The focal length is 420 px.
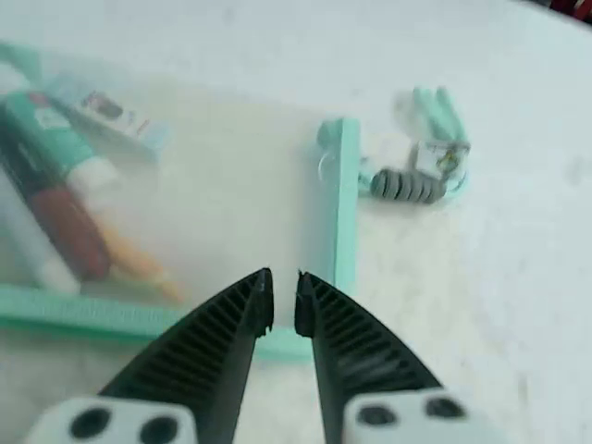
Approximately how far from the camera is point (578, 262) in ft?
0.893

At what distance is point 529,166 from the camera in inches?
11.60

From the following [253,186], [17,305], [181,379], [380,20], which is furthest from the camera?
[380,20]

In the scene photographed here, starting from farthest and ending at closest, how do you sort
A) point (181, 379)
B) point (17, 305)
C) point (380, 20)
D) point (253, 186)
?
point (380, 20)
point (253, 186)
point (17, 305)
point (181, 379)

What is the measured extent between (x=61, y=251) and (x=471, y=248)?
0.217m

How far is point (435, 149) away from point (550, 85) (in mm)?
150

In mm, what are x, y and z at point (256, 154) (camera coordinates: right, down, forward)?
(-27, -38, 230)

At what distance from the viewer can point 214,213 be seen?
20.9 cm

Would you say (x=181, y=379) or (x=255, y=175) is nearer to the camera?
(x=181, y=379)

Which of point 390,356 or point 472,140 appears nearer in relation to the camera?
point 390,356

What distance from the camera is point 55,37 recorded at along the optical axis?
0.768 ft

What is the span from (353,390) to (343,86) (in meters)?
0.229

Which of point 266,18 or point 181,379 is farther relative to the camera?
point 266,18

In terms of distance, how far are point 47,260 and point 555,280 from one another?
0.903 ft

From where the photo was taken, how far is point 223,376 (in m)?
0.091

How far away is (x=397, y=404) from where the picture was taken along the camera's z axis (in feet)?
0.250

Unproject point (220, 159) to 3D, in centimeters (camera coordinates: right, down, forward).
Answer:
(-4.5, -3.3, 22.2)

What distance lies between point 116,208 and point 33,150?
0.135 feet

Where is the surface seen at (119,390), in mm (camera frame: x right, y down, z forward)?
(-36, 33, 82)

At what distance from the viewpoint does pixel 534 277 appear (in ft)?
0.842

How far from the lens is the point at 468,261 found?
25.0 cm

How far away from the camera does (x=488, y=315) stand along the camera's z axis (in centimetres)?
23.7

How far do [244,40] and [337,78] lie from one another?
0.215ft
